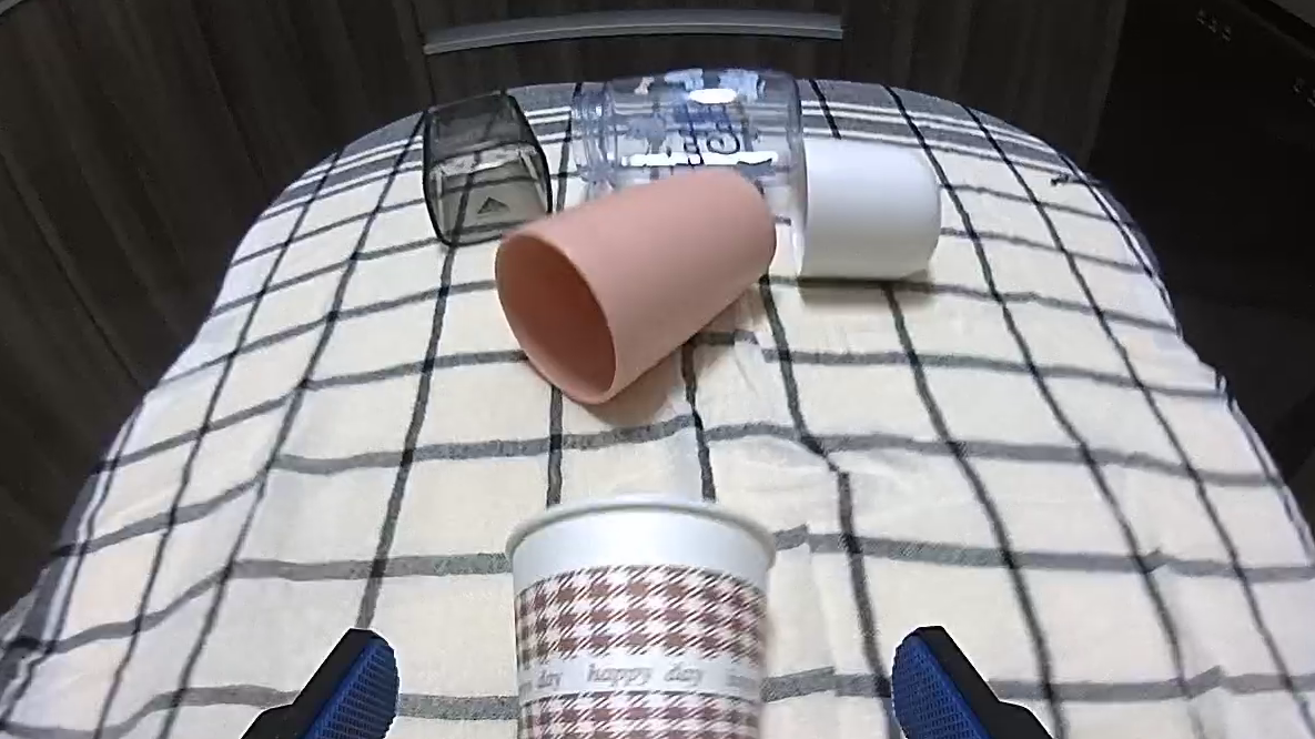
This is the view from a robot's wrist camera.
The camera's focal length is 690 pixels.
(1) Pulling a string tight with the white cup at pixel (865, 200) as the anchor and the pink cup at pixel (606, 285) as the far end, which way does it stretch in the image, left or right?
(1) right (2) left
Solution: 2
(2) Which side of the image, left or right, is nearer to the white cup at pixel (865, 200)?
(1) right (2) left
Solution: 1
